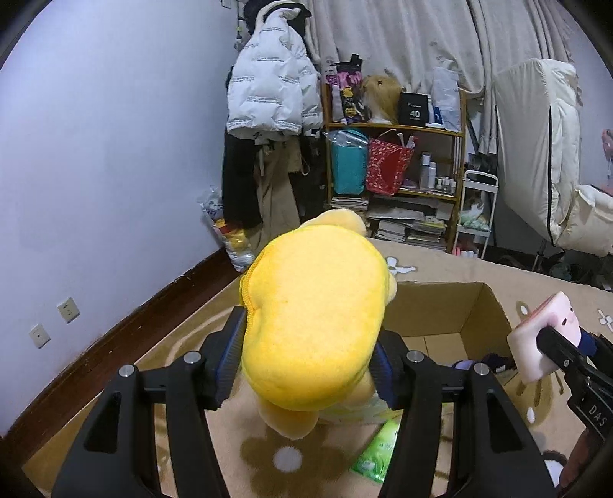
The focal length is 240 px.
Taking depth into account, the surface at (193, 222) and the surface at (376, 130) are 1.041 m apart.
Looking through the camera, the surface at (193, 222) is about 1.148 m away.
Measured point to point, the surface at (232, 80) and the surface at (381, 90) are 0.682 m apart.
Comparing how far the surface at (232, 80) and the surface at (381, 90) are from the camera, the nearer is the surface at (232, 80).
The surface at (119, 348) appears at a camera distance of 0.804 m.
